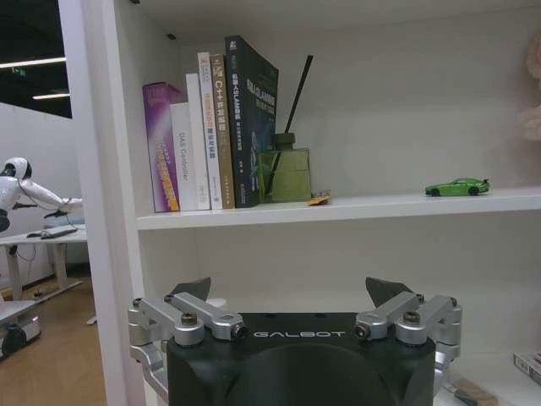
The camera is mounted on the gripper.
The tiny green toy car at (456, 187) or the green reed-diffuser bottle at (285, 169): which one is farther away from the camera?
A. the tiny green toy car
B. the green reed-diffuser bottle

B. the green reed-diffuser bottle

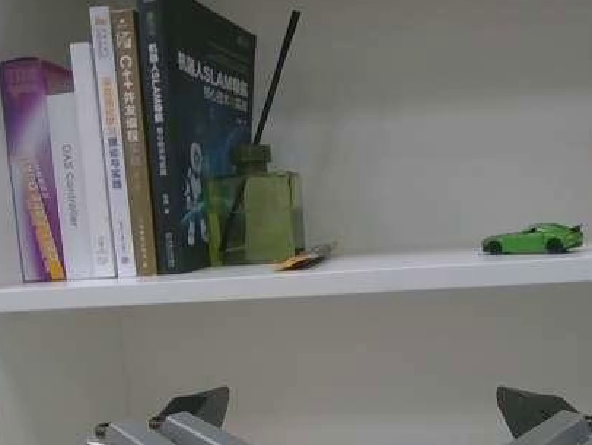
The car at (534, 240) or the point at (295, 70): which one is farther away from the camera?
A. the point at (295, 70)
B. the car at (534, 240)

A. the point at (295, 70)

